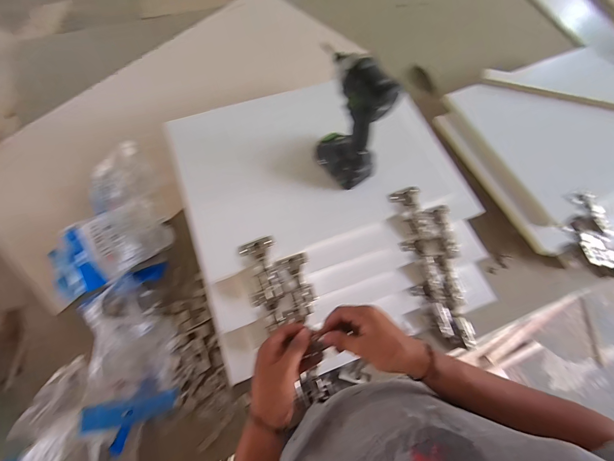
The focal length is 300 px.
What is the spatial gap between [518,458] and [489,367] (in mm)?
1367

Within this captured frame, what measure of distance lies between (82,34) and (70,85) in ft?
0.656

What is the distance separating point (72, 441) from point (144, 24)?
1.501 metres

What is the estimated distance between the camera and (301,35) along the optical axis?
110.7cm

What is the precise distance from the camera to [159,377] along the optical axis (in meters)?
0.539

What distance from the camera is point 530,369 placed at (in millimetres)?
1364

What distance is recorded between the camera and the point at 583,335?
1437mm

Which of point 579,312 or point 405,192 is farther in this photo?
point 579,312

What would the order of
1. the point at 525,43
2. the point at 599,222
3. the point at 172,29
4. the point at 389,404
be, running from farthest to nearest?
the point at 172,29 > the point at 525,43 > the point at 599,222 > the point at 389,404

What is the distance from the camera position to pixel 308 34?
43.39 inches

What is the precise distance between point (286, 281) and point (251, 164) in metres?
0.269

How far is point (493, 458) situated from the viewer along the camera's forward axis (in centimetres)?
21.9

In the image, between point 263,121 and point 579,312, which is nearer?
point 263,121

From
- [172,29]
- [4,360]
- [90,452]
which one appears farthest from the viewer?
[172,29]

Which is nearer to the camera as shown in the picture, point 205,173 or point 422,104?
point 205,173

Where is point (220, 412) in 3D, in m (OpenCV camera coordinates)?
(-0.159, 0.336, 0.545)

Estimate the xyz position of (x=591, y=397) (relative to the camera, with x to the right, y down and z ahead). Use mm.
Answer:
(1282, 751, 1332)

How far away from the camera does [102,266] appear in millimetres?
565

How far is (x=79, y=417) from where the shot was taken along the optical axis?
485mm

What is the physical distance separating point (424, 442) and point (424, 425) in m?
0.015

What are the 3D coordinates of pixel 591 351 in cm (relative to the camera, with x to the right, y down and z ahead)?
(135.6, 57.7, 140.9)

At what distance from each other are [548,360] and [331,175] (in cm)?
147.9

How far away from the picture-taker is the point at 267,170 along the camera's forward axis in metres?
0.647
